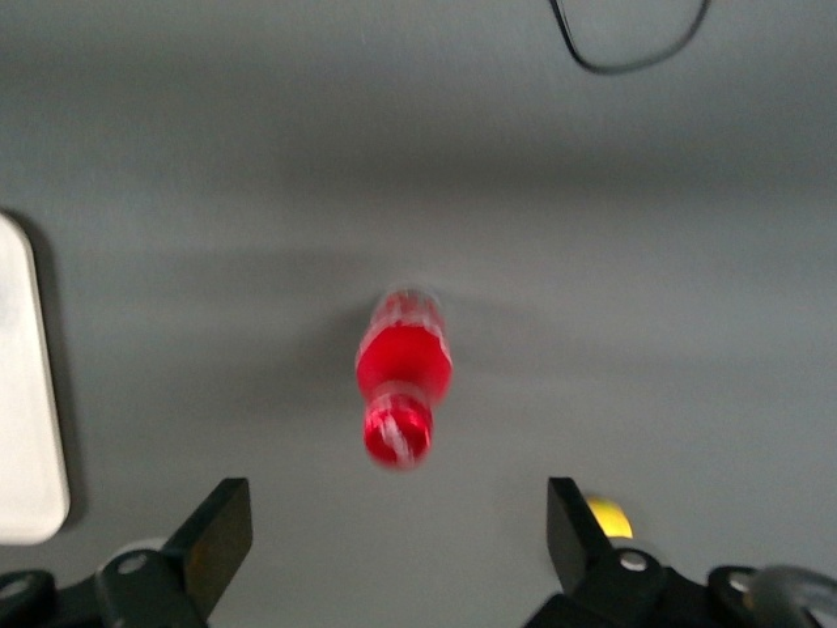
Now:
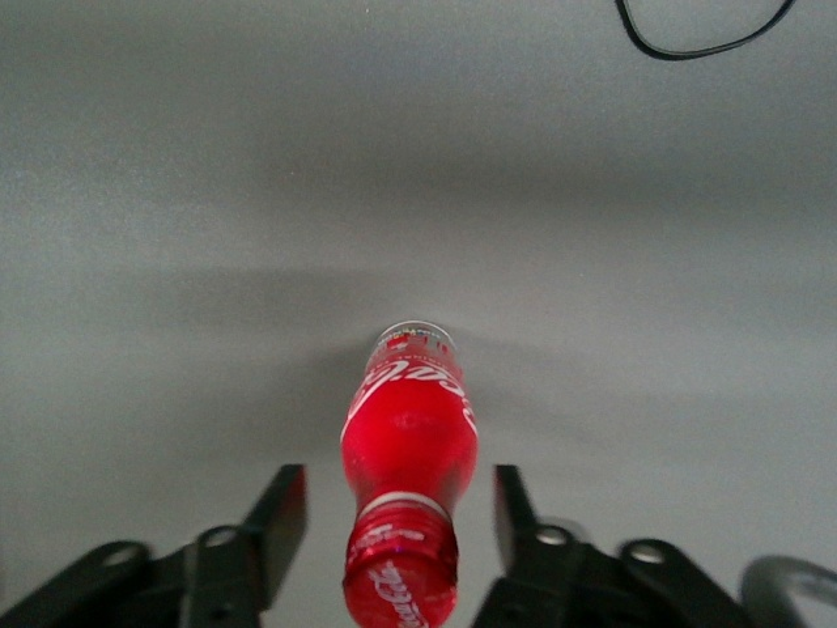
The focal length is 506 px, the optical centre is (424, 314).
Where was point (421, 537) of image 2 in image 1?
[409, 413]
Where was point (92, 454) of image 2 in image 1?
[152, 398]
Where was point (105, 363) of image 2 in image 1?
[161, 325]
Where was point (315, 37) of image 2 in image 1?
[323, 61]
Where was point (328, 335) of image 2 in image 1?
[339, 300]
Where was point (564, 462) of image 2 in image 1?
[528, 398]
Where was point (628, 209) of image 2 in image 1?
[575, 195]
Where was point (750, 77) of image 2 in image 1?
[671, 88]
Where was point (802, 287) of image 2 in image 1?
[715, 255]
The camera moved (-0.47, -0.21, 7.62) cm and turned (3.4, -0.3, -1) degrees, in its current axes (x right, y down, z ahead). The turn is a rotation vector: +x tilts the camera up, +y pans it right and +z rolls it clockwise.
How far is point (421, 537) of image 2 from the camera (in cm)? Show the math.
In image 1: (409, 413)
Lens distortion: small
Corrected for the turn = (409, 413) rotated by (-3.4, 0.3, 1) degrees = (409, 444)
Shift in y = 444 - 537 = -93 px
Pixels from centre = 444 - 314 = 130 px
Depth = (focal length * move down - pixels from centre * move ahead) / shift = (506 * (-0.21) - 130 * 7.62) / (-93) = (-106.26 - 990.6) / (-93) = -1096.86 / (-93) = 11.8 cm
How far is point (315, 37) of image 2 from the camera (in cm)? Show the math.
In image 1: (323, 61)
Lens distortion: small
Corrected for the turn = (323, 61) rotated by (-3.4, 0.3, 1) degrees = (333, 96)
Shift in y = 96 - 37 = 59 px
Pixels from centre = 96 - 314 = -218 px
Depth = (focal length * move down - pixels from centre * move ahead) / shift = (506 * (-0.21) - (-218) * 7.62) / 59 = (-106.26 - (-1661.16)) / 59 = 1554.9 / 59 = 26.4 cm
